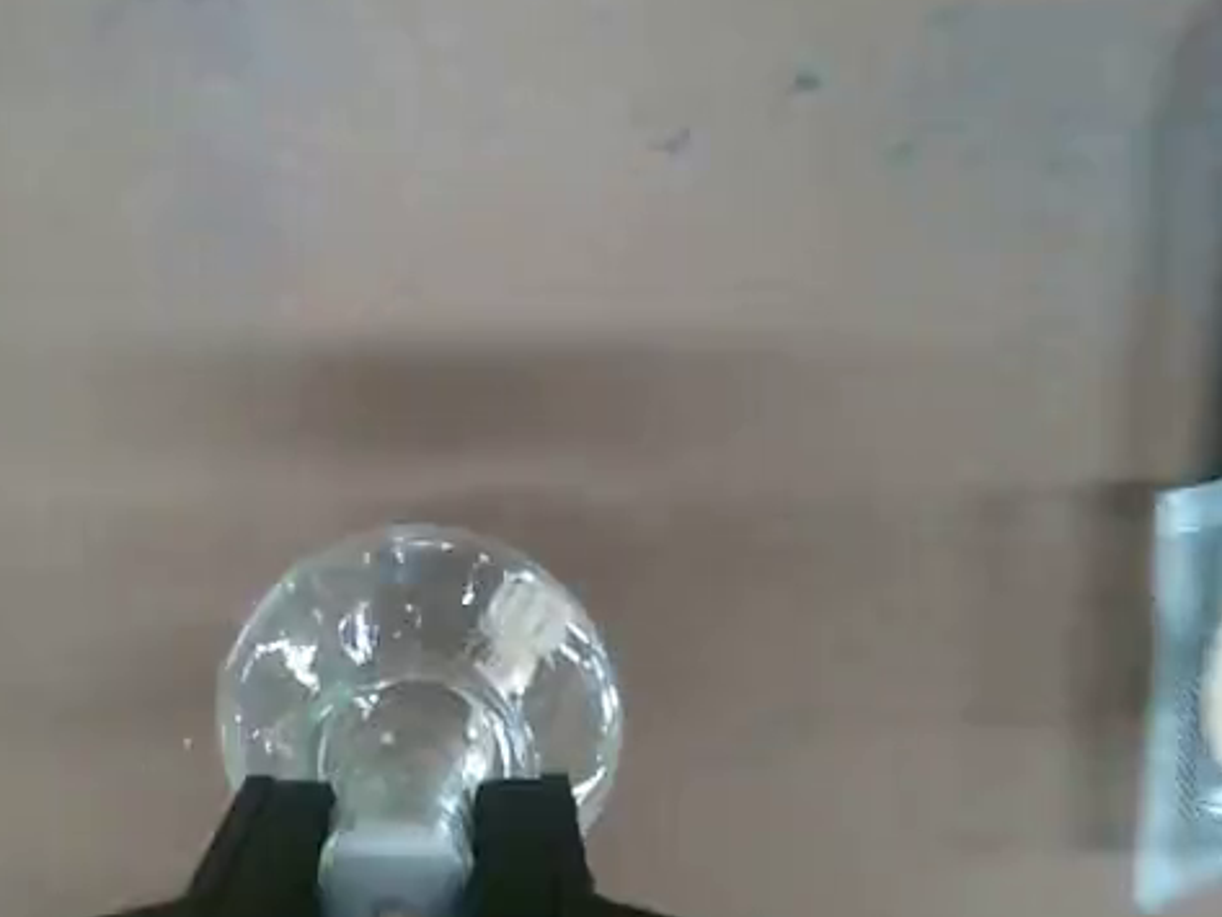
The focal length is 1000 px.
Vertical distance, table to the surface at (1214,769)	2.8 cm.
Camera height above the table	27.8 cm.
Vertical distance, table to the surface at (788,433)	0.0 cm.
